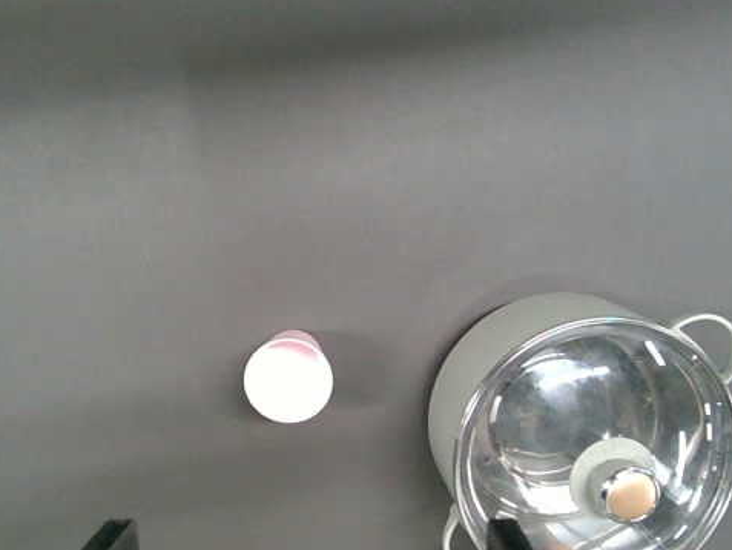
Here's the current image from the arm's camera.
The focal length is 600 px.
**Question:** How wide is the pink cup, so I know how far to open the claw (mm)?
**Answer:** 79

**Question:** Do you think the grey lidded pot or the pink cup is closer to the camera?
**Answer:** grey lidded pot

**Question:** How long would a straight line from the pink cup at (290,378) to the grey lidded pot at (588,452) be (mm)?
**Answer:** 249

